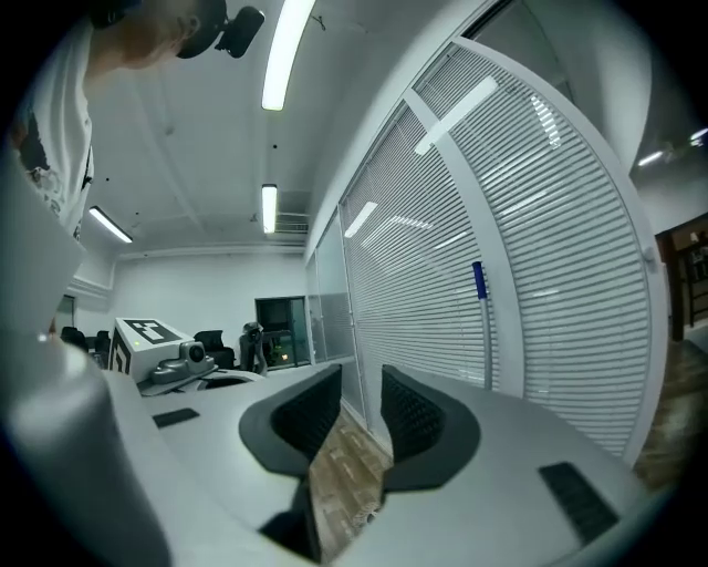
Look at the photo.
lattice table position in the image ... not visible
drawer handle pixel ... not visible
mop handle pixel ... column 485, row 331
